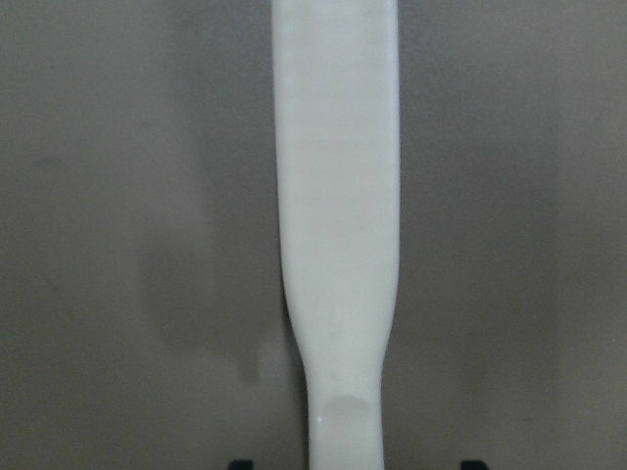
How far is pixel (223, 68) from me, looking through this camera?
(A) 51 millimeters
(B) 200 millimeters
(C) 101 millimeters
B
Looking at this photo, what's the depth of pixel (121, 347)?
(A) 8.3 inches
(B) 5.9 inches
A
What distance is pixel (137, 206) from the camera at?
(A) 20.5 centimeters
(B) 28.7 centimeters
A
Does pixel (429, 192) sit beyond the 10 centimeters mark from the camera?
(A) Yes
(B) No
A
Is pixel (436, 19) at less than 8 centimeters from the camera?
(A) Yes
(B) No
B
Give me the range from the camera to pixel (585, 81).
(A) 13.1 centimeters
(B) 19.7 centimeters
B
